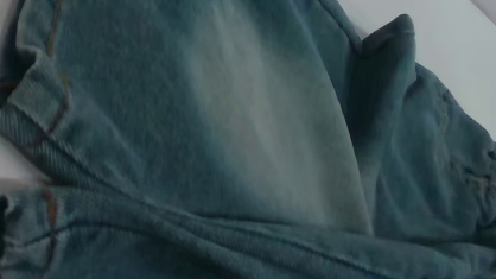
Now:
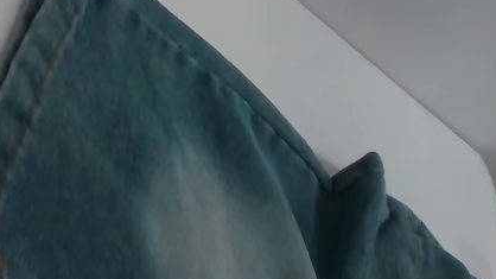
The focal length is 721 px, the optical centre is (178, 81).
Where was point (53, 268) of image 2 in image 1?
[108, 95]
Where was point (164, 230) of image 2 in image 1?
[206, 73]
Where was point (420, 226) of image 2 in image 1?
[446, 92]
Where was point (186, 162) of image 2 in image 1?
[225, 12]
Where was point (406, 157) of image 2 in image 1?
[433, 30]
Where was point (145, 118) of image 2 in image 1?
out of view
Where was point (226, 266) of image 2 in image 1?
[263, 111]
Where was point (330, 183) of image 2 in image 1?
[361, 45]
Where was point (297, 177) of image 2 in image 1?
[329, 37]
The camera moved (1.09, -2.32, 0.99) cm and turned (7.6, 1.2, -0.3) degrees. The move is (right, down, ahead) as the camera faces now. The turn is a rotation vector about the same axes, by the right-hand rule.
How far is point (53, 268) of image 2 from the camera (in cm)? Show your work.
Same point in image 1: (108, 95)
Lens distortion: small
With the camera's turn undone = (108, 95) rotated by (-7.6, -1.2, 0.3) degrees = (91, 191)
Shift in y = 191 − 268 = -77 px
Pixels from centre = 191 − 81 = 110 px
Depth = (focal length × move down − pixels from centre × move ahead) ÷ shift = (721 × (-2.32) − 110 × 0.99) ÷ (-77) = (-1672.72 − 108.9) ÷ (-77) = -1781.62 ÷ (-77) = 23.1 cm
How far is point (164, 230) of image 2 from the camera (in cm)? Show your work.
Same point in image 1: (206, 73)
Lens distortion: small
With the camera's turn undone = (206, 73) rotated by (-7.6, -1.2, 0.3) degrees = (191, 169)
Shift in y = 169 − 230 = -61 px
Pixels from centre = 169 − 81 = 88 px
Depth = (focal length × move down − pixels from centre × move ahead) ÷ shift = (721 × (-2.32) − 88 × 0.99) ÷ (-61) = (-1672.72 − 87.12) ÷ (-61) = -1759.84 ÷ (-61) = 28.8 cm
